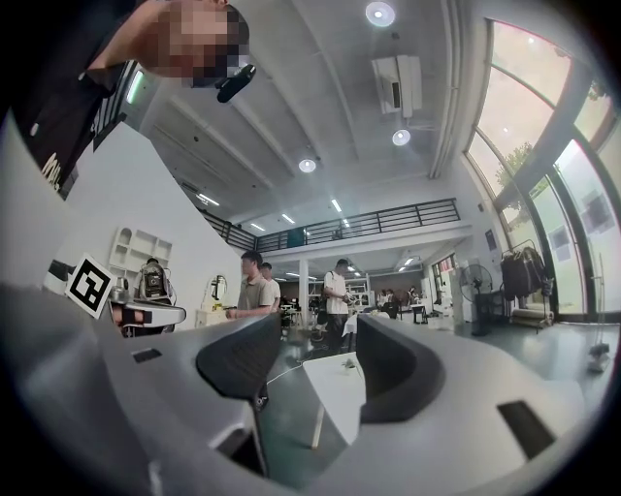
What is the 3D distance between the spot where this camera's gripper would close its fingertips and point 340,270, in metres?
2.508

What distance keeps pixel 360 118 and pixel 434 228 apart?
405.3 cm

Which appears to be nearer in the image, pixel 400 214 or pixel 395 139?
pixel 395 139

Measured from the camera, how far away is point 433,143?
144.45 inches

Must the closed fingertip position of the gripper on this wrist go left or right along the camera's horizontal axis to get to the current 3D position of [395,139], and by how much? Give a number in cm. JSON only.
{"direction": "right", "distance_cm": 227.4}

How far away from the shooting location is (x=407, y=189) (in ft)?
14.661

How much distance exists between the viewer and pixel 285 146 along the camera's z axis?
5019 millimetres

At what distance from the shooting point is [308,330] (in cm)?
428.4

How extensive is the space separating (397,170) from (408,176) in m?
0.456

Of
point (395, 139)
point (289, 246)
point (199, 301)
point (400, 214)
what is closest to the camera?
point (199, 301)

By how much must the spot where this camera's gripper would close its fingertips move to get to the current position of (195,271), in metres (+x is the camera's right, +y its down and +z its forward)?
(-2.513, 0.516, 2.478)

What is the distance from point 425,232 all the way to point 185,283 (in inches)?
236.25

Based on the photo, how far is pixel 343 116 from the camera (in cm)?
378.2

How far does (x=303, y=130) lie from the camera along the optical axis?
4.391 meters

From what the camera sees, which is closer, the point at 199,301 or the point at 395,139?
the point at 199,301

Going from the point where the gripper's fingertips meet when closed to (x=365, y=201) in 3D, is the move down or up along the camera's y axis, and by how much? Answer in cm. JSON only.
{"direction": "up", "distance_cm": 167.8}

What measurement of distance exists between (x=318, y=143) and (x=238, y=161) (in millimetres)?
3385

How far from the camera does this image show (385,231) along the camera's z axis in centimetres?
442.9

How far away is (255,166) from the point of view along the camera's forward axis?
576.1 centimetres

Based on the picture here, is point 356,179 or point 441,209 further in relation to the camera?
point 356,179

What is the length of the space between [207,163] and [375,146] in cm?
701.1

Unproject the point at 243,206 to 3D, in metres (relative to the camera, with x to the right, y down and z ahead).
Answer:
(-4.272, -2.305, 8.140)

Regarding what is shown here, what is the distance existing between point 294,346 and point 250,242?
484.7cm

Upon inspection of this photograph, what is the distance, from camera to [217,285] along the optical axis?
118.81 inches

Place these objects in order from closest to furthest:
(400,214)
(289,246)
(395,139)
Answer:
(395,139) → (400,214) → (289,246)

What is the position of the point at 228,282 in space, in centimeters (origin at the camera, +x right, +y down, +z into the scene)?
(-215.1, 94.1, 331.1)

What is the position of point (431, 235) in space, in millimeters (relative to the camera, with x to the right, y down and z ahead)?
(3360, -263, 3539)
